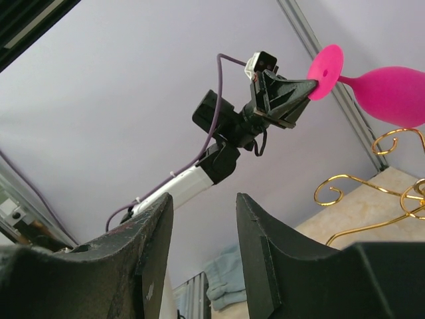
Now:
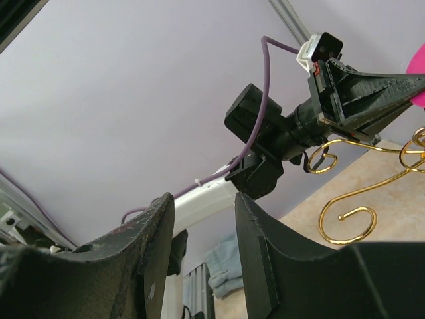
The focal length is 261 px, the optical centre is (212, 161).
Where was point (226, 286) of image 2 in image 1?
[224, 298]
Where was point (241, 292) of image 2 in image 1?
[239, 305]
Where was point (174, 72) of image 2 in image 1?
[192, 83]
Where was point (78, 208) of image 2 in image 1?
[83, 207]
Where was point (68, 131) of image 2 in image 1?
[81, 131]
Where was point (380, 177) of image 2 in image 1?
[386, 204]
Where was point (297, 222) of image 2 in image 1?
hidden
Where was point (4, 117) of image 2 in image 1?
[21, 113]
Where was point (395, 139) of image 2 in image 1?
[403, 168]
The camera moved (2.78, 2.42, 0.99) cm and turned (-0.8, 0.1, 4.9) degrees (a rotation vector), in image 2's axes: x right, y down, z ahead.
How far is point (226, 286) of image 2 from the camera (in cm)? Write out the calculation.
Match in image 1: (224, 298)
Lens distortion: small
With the camera's turn undone = (224, 298) rotated by (0.8, -0.1, -4.9) degrees = (235, 292)
Disparity in x = 235 − 226 = 9 px, too small to triangulate
Depth ≈ 75.4 cm
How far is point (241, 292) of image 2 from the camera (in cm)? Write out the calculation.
Match in image 1: (239, 305)
Lens distortion: small
With the camera's turn undone = (239, 305) rotated by (0.8, -0.1, -4.9) degrees = (250, 297)
Disparity in x = 250 − 241 = 9 px, too small to triangulate
Depth ≈ 72.8 cm
